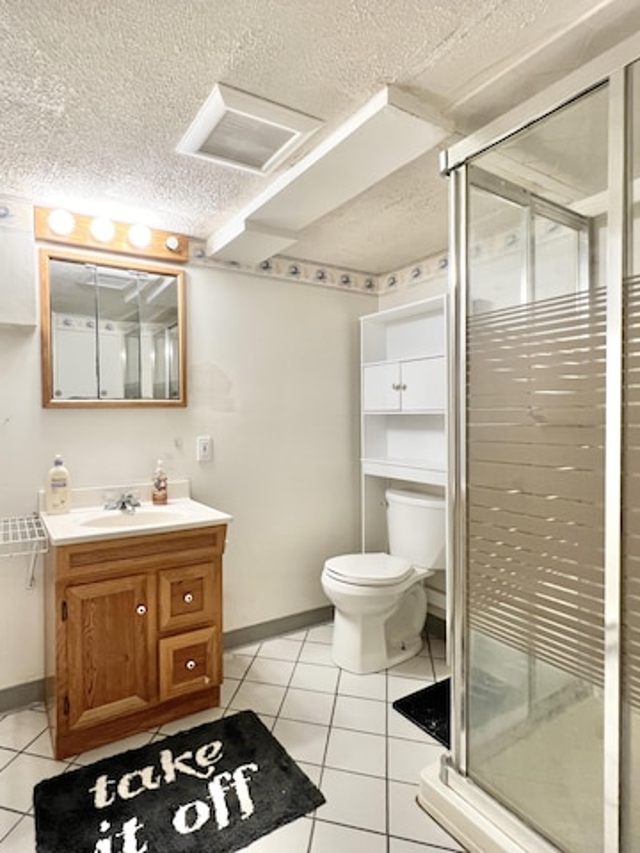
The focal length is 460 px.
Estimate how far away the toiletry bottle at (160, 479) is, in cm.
217.6
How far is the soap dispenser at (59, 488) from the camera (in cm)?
196.6
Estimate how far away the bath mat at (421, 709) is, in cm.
190.6
